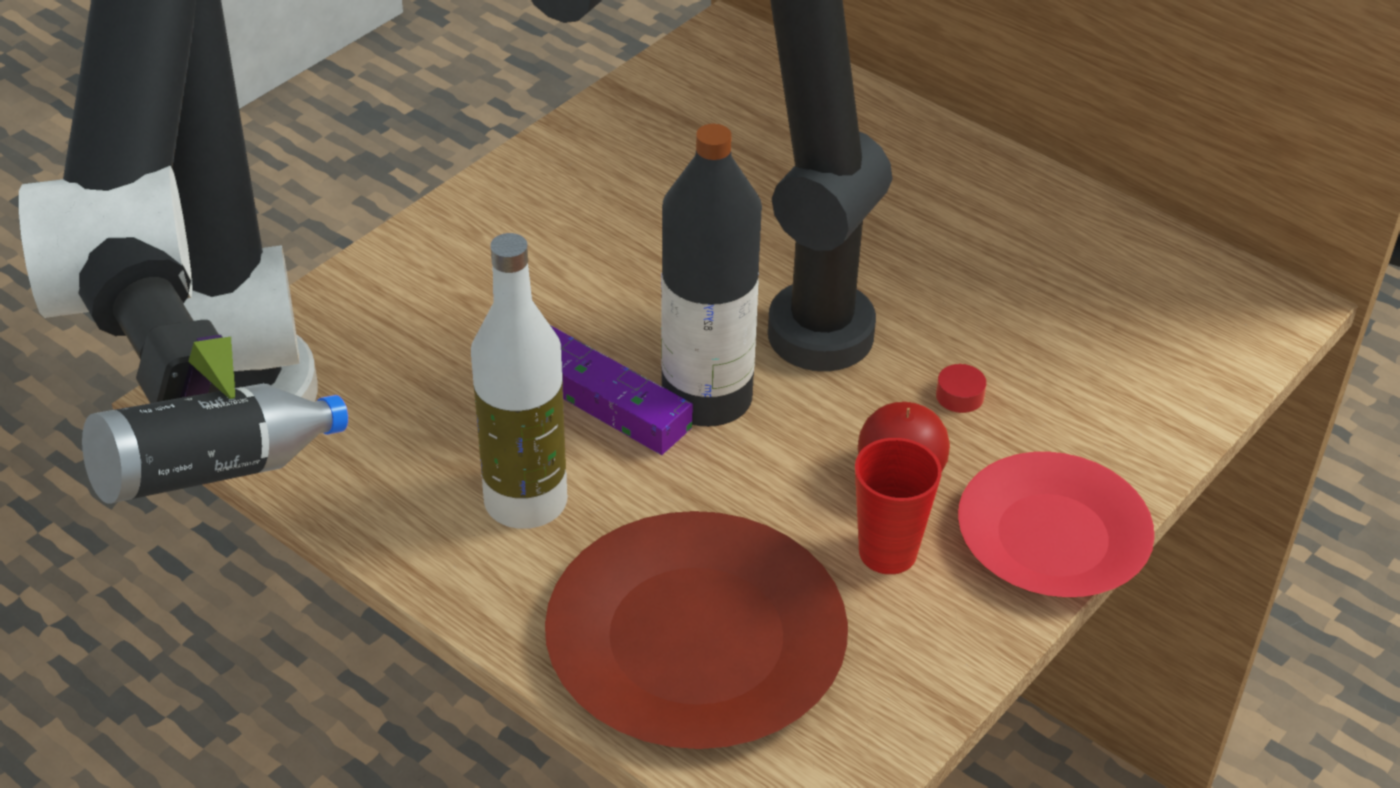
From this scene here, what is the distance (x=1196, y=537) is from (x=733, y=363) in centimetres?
79.3

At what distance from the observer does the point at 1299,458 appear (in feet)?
7.216

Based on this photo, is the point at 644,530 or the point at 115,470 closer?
the point at 115,470

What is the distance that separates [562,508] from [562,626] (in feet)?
0.481

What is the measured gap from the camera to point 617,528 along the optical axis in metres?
1.778

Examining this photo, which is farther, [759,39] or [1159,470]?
[759,39]

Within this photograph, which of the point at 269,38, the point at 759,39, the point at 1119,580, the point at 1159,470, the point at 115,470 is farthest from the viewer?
the point at 269,38

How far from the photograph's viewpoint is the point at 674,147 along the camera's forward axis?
220.3cm

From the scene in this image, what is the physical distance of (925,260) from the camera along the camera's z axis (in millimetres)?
2073

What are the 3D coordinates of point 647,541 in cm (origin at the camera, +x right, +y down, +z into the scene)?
(-4.7, 13.1, 177.4)

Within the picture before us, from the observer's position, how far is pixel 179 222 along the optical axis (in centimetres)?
166.7

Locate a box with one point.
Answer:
[622, 396]

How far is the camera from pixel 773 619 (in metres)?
1.725

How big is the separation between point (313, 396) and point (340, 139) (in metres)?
1.835

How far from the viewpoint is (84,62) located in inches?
64.93

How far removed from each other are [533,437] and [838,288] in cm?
35.7

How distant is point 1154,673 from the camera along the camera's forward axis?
2.562 meters

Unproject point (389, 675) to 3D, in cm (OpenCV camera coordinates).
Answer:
(-43.2, 39.1, 278.6)
